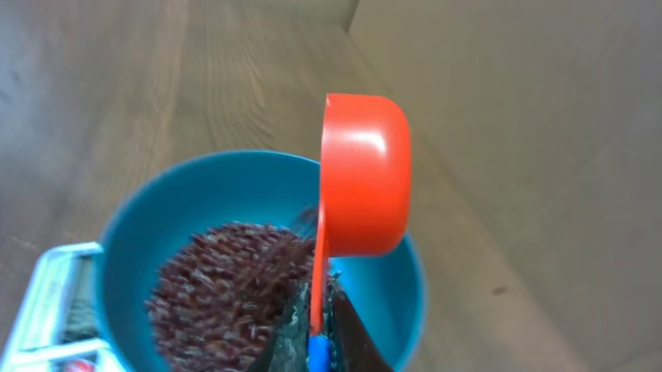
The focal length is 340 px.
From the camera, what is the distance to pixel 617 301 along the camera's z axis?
0.29 meters

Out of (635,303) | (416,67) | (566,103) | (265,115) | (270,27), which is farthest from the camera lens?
(270,27)

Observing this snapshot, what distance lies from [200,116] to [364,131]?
38.0 centimetres

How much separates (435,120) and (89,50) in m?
0.52

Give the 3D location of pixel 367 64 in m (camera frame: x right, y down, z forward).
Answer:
(0.087, -0.264, 0.740)

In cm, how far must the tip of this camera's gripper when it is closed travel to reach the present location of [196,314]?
13.6

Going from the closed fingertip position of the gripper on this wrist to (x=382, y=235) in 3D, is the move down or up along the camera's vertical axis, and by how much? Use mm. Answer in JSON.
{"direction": "up", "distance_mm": 20}

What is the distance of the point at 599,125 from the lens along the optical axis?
1.010 ft

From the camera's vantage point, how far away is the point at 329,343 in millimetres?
70

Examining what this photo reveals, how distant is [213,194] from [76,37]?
17.25 inches

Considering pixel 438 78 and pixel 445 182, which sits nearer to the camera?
pixel 445 182

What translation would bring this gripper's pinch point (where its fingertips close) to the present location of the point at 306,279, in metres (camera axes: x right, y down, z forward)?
(-0.015, 0.032, 0.139)

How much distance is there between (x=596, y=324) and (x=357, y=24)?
0.74 m

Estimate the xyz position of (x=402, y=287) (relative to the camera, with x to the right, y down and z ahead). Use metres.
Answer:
(0.044, 0.061, 0.198)

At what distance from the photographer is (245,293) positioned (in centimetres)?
21.5

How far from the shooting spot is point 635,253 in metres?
0.28

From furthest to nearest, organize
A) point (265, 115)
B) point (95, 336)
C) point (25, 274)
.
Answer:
point (265, 115) → point (25, 274) → point (95, 336)

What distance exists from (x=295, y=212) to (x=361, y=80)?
469 millimetres

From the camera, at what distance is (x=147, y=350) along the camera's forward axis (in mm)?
174

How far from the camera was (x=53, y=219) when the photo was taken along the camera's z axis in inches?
10.53

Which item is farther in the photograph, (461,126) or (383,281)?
(461,126)

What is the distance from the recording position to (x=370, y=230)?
0.319 ft

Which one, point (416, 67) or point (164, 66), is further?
point (416, 67)

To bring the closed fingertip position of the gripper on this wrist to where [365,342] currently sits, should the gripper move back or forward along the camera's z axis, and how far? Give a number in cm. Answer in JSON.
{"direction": "back", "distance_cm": 3.0}

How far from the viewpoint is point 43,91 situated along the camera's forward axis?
1.244ft

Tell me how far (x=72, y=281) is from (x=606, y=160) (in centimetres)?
43.8

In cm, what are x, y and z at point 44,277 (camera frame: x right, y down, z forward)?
(-18.7, 6.2, 22.0)
